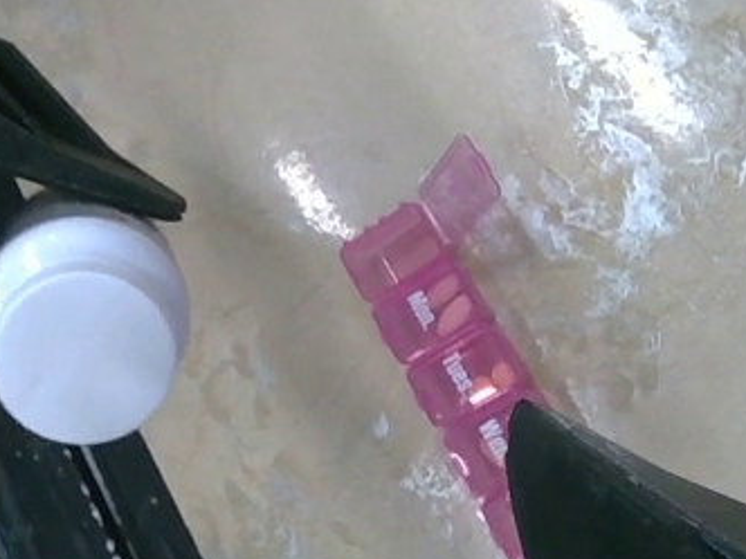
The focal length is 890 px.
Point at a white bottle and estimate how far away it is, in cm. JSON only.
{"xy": [82, 297], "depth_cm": 18.0}
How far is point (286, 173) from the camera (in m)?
0.402
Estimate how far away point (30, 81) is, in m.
0.244
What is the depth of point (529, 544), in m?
0.137
